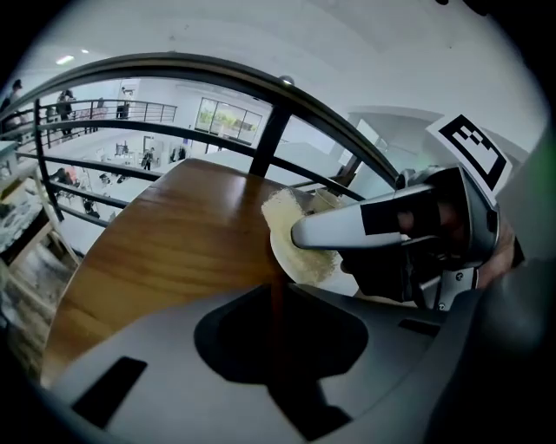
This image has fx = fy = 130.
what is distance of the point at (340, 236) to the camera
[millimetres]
Approximately 80 millimetres
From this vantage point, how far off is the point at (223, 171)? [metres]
Approximately 0.305 metres
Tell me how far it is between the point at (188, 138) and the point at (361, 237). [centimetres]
Approximately 47.6 centimetres
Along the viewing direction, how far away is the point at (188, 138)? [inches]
Approximately 12.3 inches
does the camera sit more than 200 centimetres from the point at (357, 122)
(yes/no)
Yes
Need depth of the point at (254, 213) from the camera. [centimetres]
Approximately 21.7 centimetres
